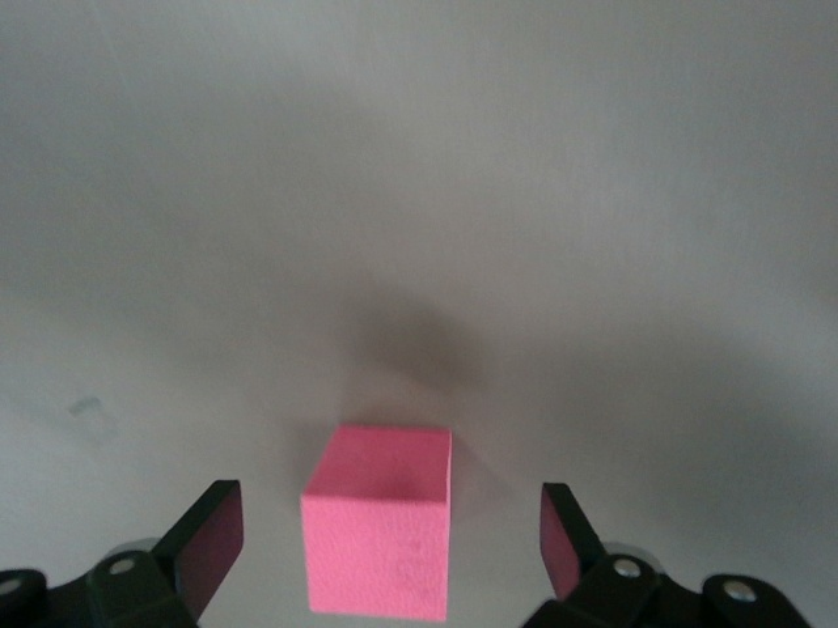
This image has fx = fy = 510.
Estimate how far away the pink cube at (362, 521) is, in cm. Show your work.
Physical size: about 6.1 cm
Edges: (302, 520), (450, 524)
Size in pixels = sqrt((450 - 302)^2 + (524 - 520)^2) = 148 px
Depth = focal length * physical size / size in pixels = 510 * 6.1 / 148 = 21.0 cm
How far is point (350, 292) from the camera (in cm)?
24.1
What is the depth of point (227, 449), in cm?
27.3
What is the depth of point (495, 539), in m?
0.274
